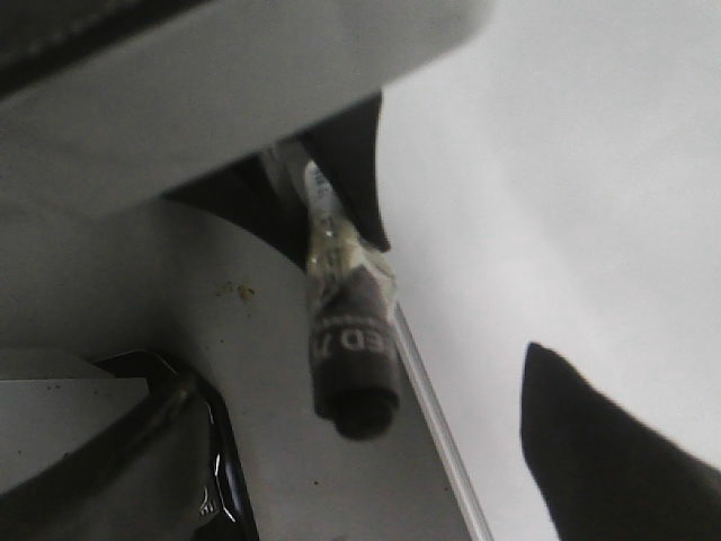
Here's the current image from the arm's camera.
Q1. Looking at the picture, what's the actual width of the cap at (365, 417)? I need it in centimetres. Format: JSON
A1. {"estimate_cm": 1.3}

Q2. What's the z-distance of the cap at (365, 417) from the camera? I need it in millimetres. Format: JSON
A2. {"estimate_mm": 119}

